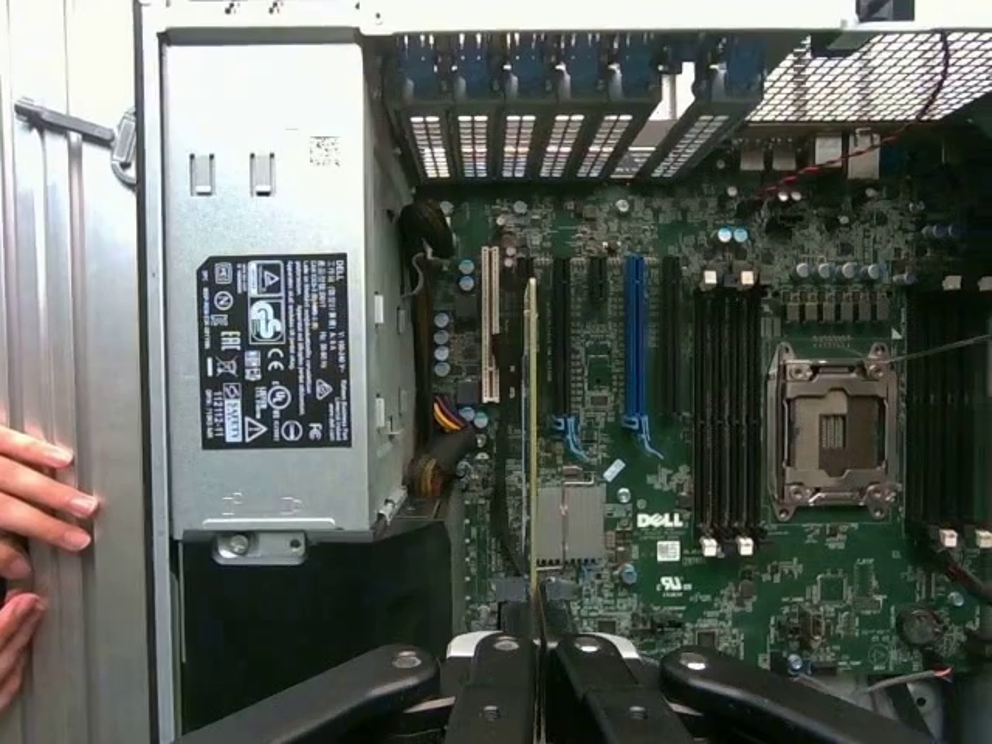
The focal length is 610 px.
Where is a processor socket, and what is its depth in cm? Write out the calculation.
Position in the image: (831, 406)
Endpoints: (832, 361), (834, 506)
Size in the image = sqrt((834 - 832)^2 + (506 - 361)^2) = 145 px
Real size ≈ 8.4 cm
Distance from the camera = focal length * real size / size in the image = 610 * 8.4 / 145 = 35.3 cm
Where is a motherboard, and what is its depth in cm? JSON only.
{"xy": [746, 465], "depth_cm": 35.0}
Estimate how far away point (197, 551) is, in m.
0.20
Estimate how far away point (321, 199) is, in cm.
20.2
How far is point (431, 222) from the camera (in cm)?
27.8
